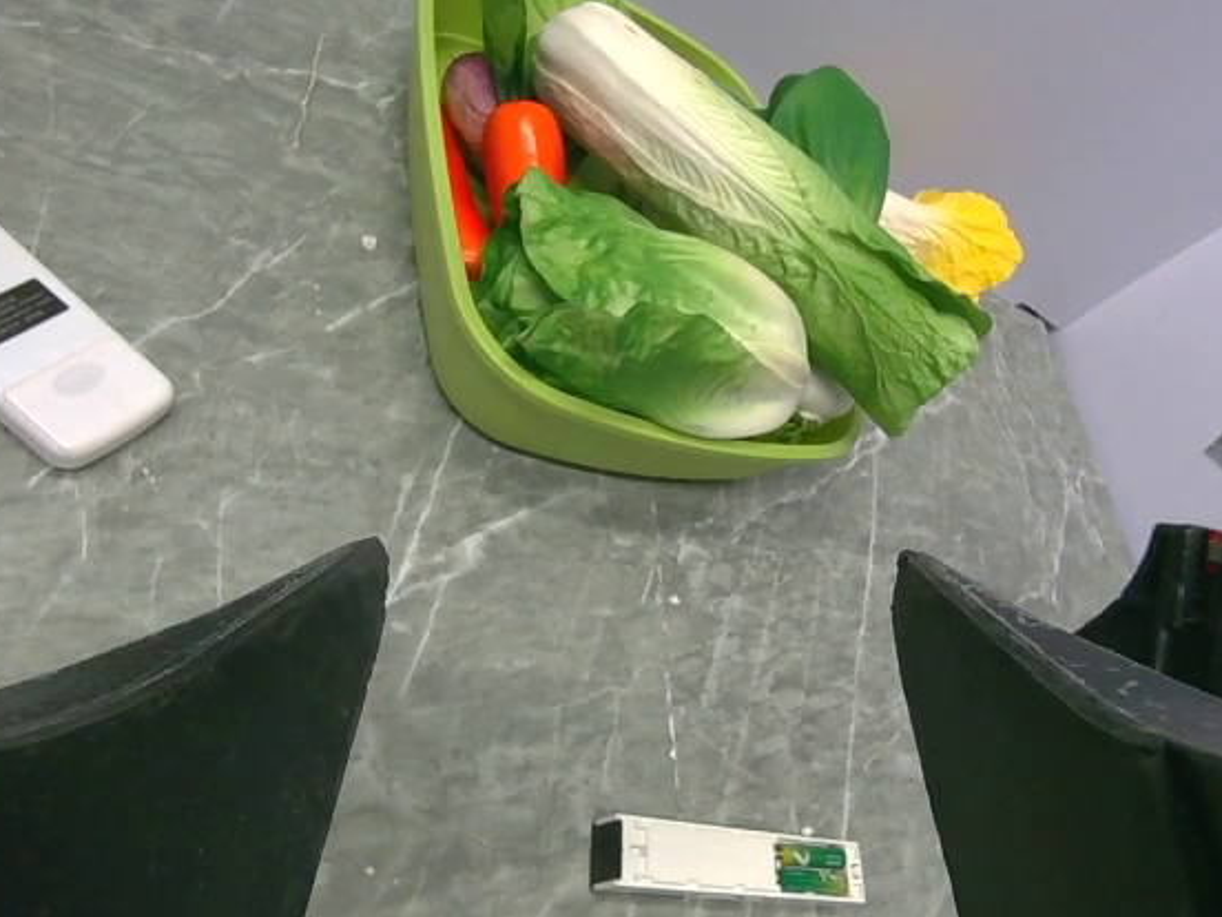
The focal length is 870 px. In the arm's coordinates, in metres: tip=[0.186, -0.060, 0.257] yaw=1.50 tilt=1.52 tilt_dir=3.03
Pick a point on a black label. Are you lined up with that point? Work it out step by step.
Black label: at (25, 304)
Where the gripper would land if lowered straight down: (248, 833)
Error right in the image: about -0.138 m
Error up in the image: about 0.170 m
Image right, in the arm's axes = (cos(yaw), sin(yaw)) = (cos(1.50), sin(1.50)) = (0.071, 0.997)
Image up, in the arm's axes = (-sin(yaw), cos(yaw)) = (-0.997, 0.071)
Move = error right * image right + error up * image up = -0.138 * (0.071, 0.997) + 0.170 * (-0.997, 0.071) = (-0.179, -0.126) m
New position = tip + move = (0.186, -0.060) + (-0.179, -0.126) = (0.007, -0.186) m
Length of the move = sqrt((-0.179)^2 + (-0.126)^2) = 0.219 m
Lined up (within 0.02 m)? 0.219 >= 0.02, so no
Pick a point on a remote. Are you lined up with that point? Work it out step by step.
Remote: at (54, 371)
Where the gripper would land if lowered straight down: (248, 833)
Error right in the image: about -0.120 m
Error up in the image: about 0.147 m
Image right, in the arm's axes = (cos(yaw), sin(yaw)) = (cos(1.50), sin(1.50)) = (0.071, 0.997)
Image up, in the arm's axes = (-sin(yaw), cos(yaw)) = (-0.997, 0.071)
Move = error right * image right + error up * image up = -0.120 * (0.071, 0.997) + 0.147 * (-0.997, 0.071) = (-0.155, -0.109) m
New position = tip + move = (0.186, -0.060) + (-0.155, -0.109) = (0.031, -0.169) m
Length of the move = sqrt((-0.155)^2 + (-0.109)^2) = 0.189 m
Lined up (within 0.02 m)? 0.189 >= 0.02, so no
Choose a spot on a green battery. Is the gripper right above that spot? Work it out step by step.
Green battery: at (793, 856)
Where the gripper would land if lowered straight down: (248, 833)
Error right in the image: about 0.243 m
Error up in the image: about 0.020 m (measured in the arm's xy plane; from this camera angle, the point appears below the landing spot)
Image right, in the arm's axes = (cos(yaw), sin(yaw)) = (cos(1.50), sin(1.50)) = (0.071, 0.997)
Image up, in the arm's axes = (-sin(yaw), cos(yaw)) = (-0.997, 0.071)
Move = error right * image right + error up * image up = 0.243 * (0.071, 0.997) + 0.020 * (-0.997, 0.071) = (-0.003, 0.244) m
New position = tip + move = (0.186, -0.060) + (-0.003, 0.244) = (0.183, 0.184) m
Length of the move = sqrt((-0.003)^2 + 0.244^2) = 0.244 m
Lined up (within 0.02 m)? 0.244 >= 0.02, so no
